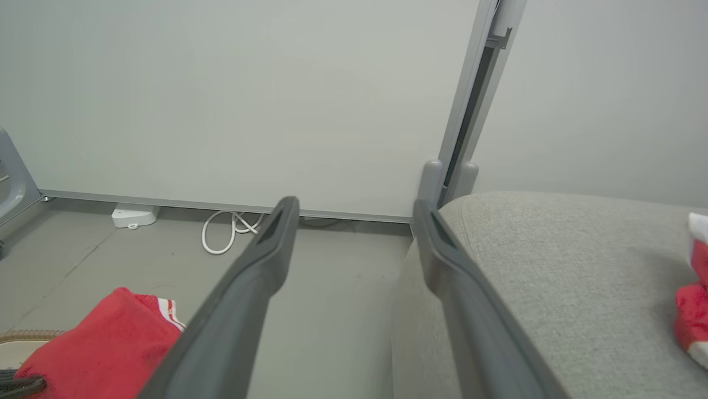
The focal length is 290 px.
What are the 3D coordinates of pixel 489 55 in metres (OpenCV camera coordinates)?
(0.240, -0.256, 0.502)

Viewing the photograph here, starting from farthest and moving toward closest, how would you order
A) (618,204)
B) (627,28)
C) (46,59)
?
(46,59) > (627,28) > (618,204)

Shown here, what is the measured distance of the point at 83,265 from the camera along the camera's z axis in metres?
0.61

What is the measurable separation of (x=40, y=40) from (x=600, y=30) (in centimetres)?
99.2

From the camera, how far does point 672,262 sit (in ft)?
0.73

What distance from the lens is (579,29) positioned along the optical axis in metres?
0.46

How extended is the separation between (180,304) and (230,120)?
1.215ft

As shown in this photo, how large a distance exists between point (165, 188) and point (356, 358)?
56.1 centimetres

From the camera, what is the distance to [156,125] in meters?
0.59

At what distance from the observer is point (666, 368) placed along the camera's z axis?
0.16m

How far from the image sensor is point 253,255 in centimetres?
7.9

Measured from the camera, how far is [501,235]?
0.898ft

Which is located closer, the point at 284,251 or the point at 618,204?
the point at 284,251

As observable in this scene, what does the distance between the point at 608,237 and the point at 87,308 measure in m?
0.80

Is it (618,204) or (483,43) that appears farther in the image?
(483,43)

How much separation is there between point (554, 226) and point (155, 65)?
664mm

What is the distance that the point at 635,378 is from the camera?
156 millimetres

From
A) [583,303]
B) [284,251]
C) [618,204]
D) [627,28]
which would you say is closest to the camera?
[284,251]

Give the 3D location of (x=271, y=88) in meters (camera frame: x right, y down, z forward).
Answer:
(-0.154, -0.207, 0.541)

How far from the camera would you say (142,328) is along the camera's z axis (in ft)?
0.84

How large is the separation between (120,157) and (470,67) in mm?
747

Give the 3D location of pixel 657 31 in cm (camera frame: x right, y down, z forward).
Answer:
(52.5, -28.9, 45.4)

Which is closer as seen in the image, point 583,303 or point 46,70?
point 583,303
